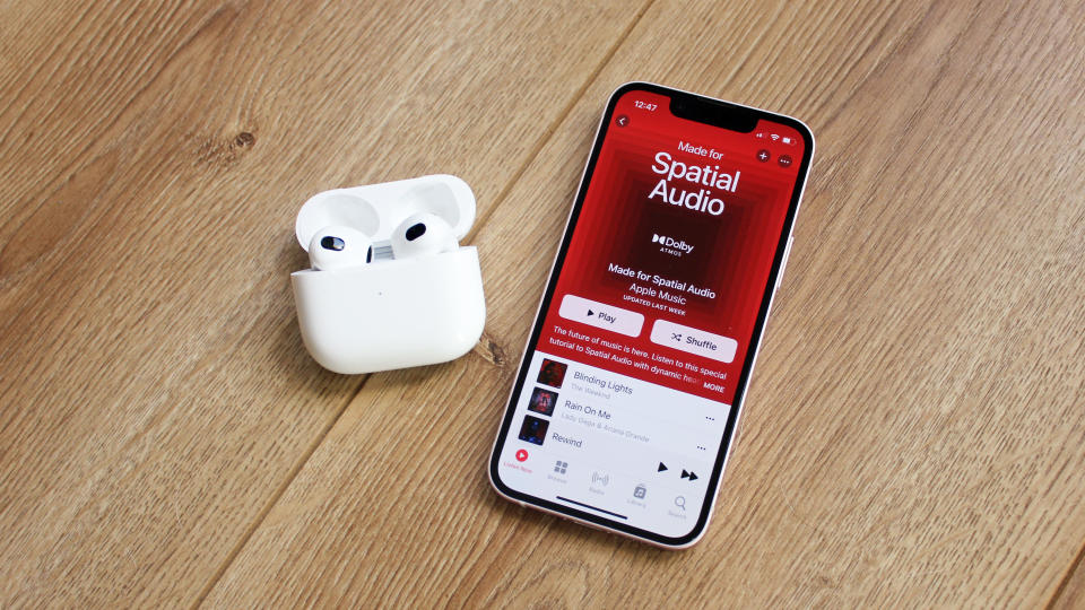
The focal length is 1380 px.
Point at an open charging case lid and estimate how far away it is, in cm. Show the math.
Location: (389, 208)
Opposite edges: (298, 217), (472, 197)
Apparent span = sqrt((472 - 298)**2 + (217 - 197)**2) = 175 px
Real span ~ 5.4 cm
Depth = focal length * real span / apparent span = 1380 * 5.4 / 175 = 42.6 cm
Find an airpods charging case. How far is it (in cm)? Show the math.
Location: (390, 286)
Opposite edges: (356, 372), (433, 175)
Apparent span = sqrt((433 - 356)**2 + (372 - 175)**2) = 212 px
Real span ~ 6.2 cm
Depth = focal length * real span / apparent span = 1380 * 6.2 / 212 = 40.4 cm
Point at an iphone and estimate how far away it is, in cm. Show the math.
Location: (654, 313)
Opposite edges: (587, 523), (722, 103)
Apparent span = sqrt((722 - 587)**2 + (523 - 103)**2) = 441 px
Real span ~ 13.4 cm
Depth = focal length * real span / apparent span = 1380 * 13.4 / 441 = 41.9 cm
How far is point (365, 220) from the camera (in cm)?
42.2
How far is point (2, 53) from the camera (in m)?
0.445
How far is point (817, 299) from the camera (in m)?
0.422
